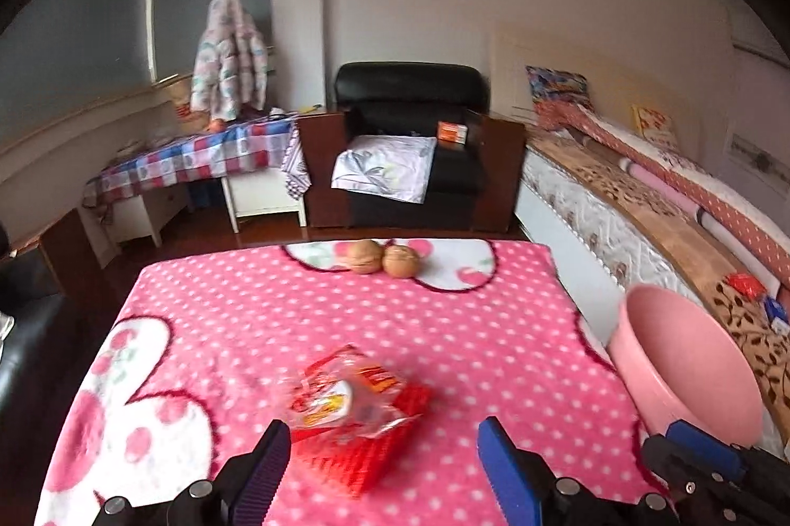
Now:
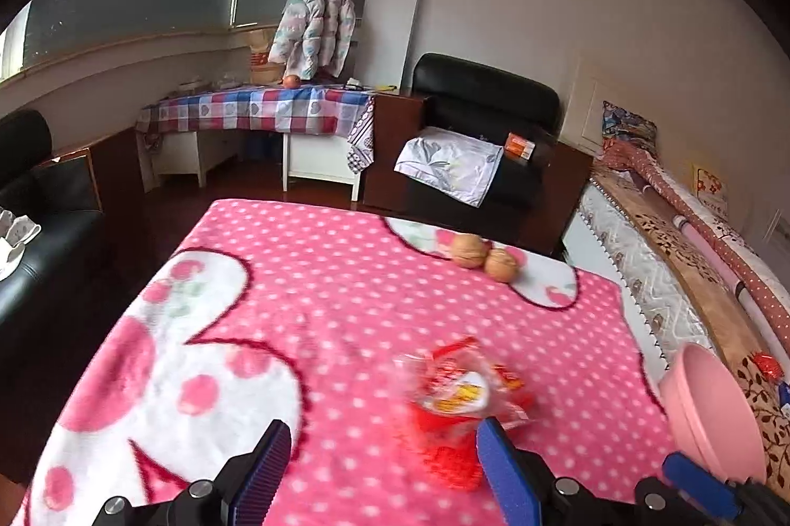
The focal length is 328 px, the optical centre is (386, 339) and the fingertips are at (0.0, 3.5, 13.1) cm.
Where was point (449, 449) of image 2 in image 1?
[331, 460]
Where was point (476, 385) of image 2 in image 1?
[341, 394]
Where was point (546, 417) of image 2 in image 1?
[456, 408]
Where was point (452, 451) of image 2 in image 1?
[333, 461]
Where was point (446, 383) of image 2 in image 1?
[317, 397]
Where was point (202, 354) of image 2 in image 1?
[138, 410]
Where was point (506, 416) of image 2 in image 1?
[383, 418]
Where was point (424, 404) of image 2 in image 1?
[293, 421]
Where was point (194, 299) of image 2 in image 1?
[129, 364]
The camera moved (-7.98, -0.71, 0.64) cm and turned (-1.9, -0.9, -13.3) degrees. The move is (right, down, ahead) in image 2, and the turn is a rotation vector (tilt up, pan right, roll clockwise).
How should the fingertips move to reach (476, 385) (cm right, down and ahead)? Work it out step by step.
In image 1: (341, 394)
Lens distortion: small
With the camera's turn undone = (341, 394) rotated by (1.9, 0.9, 13.3) degrees = (336, 372)
Parallax in x = 336 - 476 = -140 px
Pixels from centre = 336 - 386 = -50 px
Depth = (focal length × move right - pixels from centre × move ahead) / parallax = (328 × (-7.98) - (-50) × 0.64) / (-140) = (-2617.44 - (-32)) / (-140) = -2585.44 / (-140) = 18.5 cm
Right of the camera ≈ 5.3 cm
Down from the camera ≈ 2.7 cm
Offset = (right, down, depth) - fingertips = (5.3, 2.7, 18.5) - (0.0, 3.5, 13.1) = (5.3, -0.8, 5.4) cm
Between the fingers? no
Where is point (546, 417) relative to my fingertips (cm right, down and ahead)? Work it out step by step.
In image 1: (456, 408)
Lens distortion: too large to triangulate
Estimated depth ≈ 22.3 cm
Right of the camera ≈ 12.2 cm
Down from the camera ≈ 5.9 cm
Offset = (right, down, depth) - fingertips = (12.2, 5.9, 22.3) - (0.0, 3.5, 13.1) = (12.2, 2.4, 9.2) cm
Between the fingers? no
